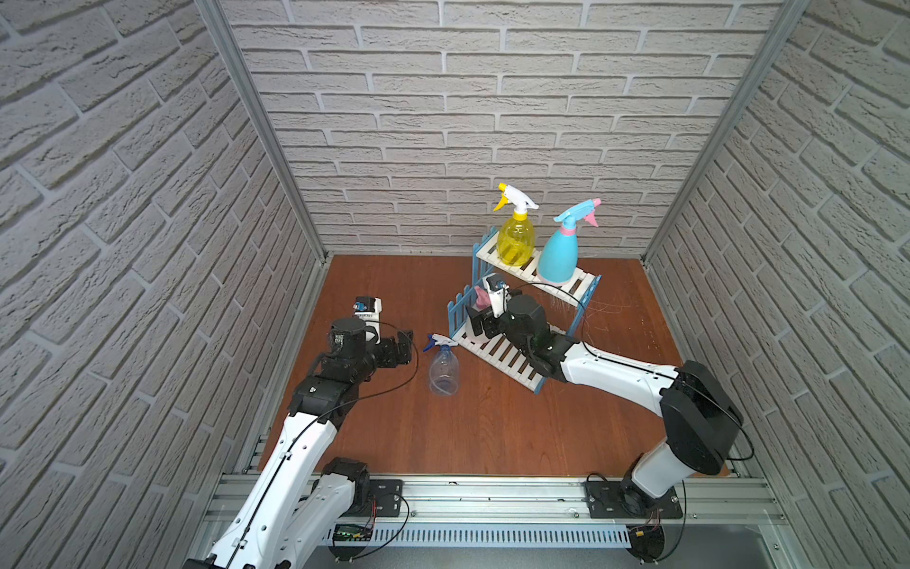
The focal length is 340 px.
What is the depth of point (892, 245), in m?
0.54
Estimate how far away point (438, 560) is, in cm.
69.0
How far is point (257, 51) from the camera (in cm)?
78.2
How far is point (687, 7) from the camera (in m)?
0.72
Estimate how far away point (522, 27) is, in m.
0.74
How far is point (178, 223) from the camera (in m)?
0.64
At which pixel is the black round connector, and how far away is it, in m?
(647, 542), 0.711 m
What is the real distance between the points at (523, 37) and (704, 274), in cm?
78.8
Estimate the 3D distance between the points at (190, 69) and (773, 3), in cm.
119.1
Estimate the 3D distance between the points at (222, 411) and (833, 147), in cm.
134.2
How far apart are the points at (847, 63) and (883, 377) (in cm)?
54.4
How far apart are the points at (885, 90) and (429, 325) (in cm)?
102.3
